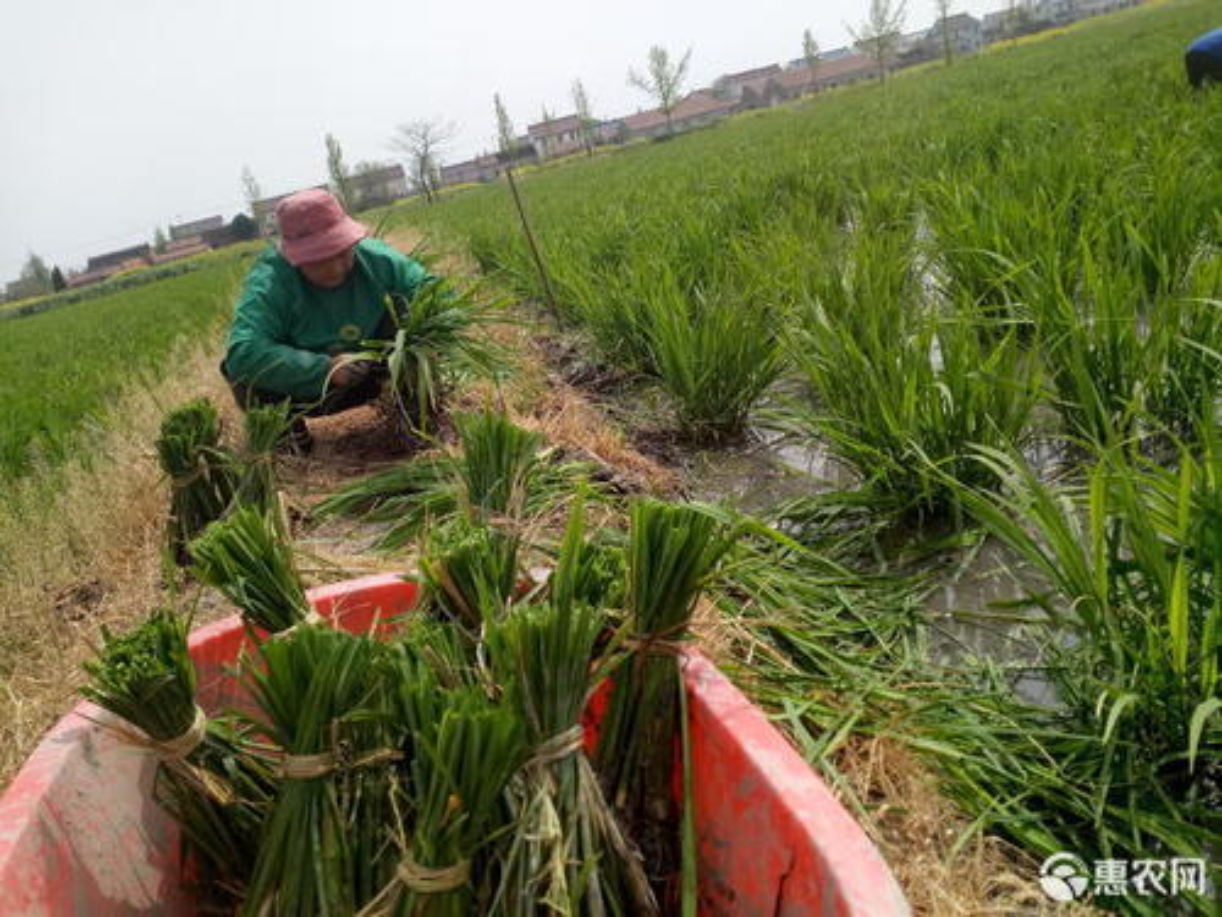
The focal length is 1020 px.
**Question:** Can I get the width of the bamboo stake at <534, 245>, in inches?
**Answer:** 0.9 in.

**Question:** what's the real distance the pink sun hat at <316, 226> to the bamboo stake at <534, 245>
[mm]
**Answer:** 1279 mm.

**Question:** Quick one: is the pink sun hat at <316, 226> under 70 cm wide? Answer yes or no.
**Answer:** Yes.

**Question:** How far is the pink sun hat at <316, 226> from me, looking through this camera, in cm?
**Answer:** 339.6 cm.

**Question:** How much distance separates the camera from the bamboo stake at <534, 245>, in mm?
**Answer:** 4489 mm.

